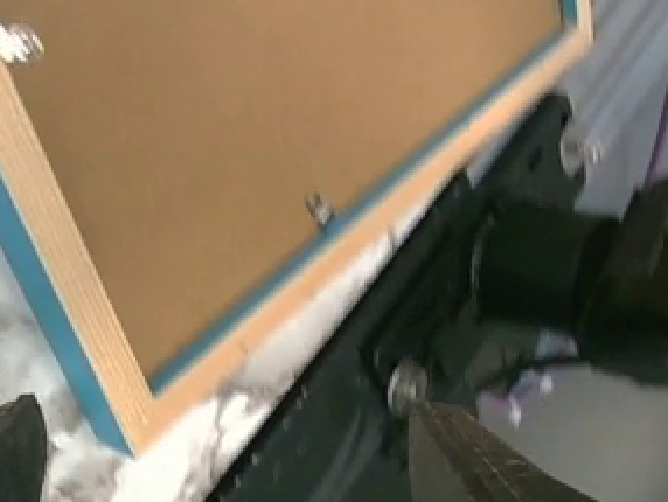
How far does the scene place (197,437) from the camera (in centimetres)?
34.3

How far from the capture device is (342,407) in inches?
16.27

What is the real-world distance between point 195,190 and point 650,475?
0.58 m

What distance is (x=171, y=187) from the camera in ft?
0.98

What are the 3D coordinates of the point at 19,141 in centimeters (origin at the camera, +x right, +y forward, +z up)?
(-8.4, 24.2, 2.9)

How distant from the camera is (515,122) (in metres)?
0.49

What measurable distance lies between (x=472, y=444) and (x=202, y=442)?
0.791 feet

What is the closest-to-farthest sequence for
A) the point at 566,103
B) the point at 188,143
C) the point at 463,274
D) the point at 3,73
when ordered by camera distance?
the point at 3,73 < the point at 188,143 < the point at 463,274 < the point at 566,103

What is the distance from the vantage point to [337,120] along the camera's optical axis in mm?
359

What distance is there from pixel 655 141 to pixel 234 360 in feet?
1.36

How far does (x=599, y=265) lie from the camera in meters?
0.42

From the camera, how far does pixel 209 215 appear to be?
31.4 centimetres

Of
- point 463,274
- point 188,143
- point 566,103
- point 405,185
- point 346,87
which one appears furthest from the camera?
point 566,103

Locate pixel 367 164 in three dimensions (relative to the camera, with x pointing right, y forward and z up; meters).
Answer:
(0.013, 0.378, 0.035)

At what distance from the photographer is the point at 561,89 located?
51.8 cm

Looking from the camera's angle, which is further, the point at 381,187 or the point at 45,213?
the point at 381,187

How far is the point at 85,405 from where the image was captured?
0.29 meters

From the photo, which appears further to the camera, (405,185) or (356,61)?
(405,185)

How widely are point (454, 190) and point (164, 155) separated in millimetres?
196

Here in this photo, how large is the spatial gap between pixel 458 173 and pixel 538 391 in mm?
168

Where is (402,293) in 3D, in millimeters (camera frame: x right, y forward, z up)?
(32, 431, -20)

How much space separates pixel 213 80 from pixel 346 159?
3.10 inches
